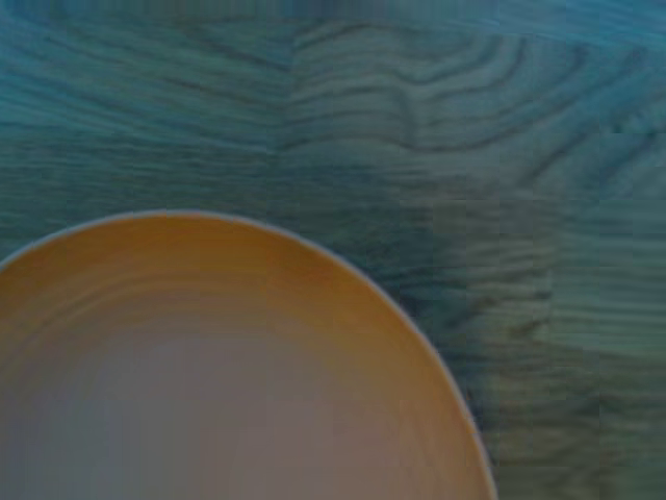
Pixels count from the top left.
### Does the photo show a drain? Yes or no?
No.

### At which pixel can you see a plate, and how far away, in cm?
<208, 366>, 20.6 centimetres

